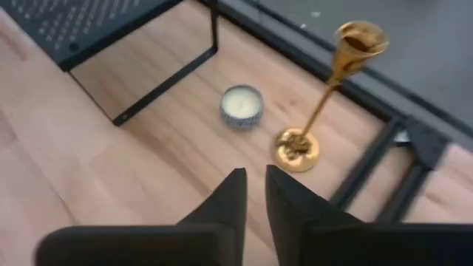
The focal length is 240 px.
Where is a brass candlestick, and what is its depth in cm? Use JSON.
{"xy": [363, 43], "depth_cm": 17.1}
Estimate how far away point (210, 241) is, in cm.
3.4
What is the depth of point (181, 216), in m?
0.30
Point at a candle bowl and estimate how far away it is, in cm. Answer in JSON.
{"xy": [242, 108], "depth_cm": 33.6}
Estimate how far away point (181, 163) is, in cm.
32.8
